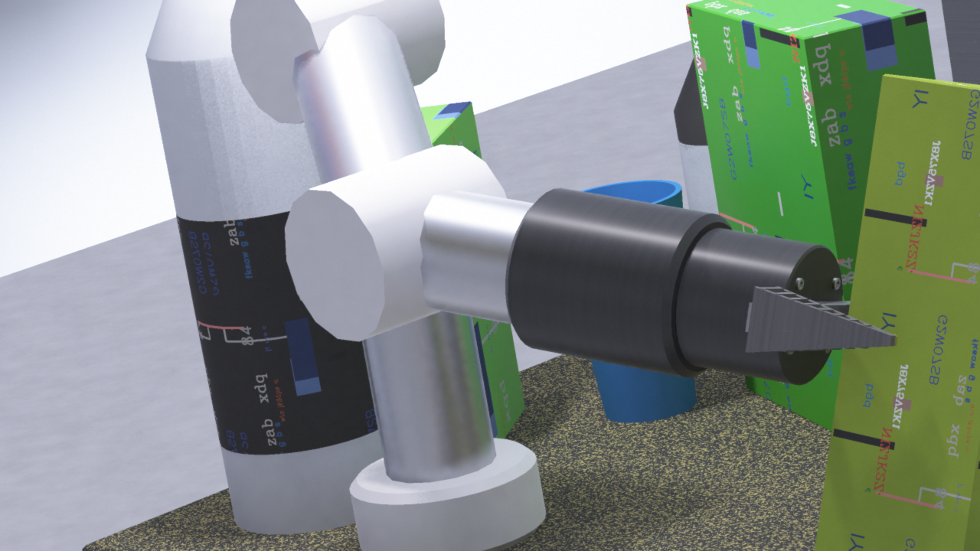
The surface at x=818, y=8 and the surface at x=331, y=328: distance, in m? No need to be exact. Number only. 0.3
the depth at the surface at x=834, y=363, in m? No need to be exact. Number only. 1.9
Report the depth value at the surface at x=818, y=8. [m] No need to be exact. Number only. 1.9
From the camera's point of view, is the surface at x=331, y=328 more than 0.97 m away? Yes or no? Yes.
How far apart, point to point, are the surface at x=658, y=304 and the surface at x=857, y=53, in m? No need to be exact. Number only. 0.3
How far is the surface at x=442, y=401 from me, looking through this camera, in m? No need to be exact. Number only. 1.9
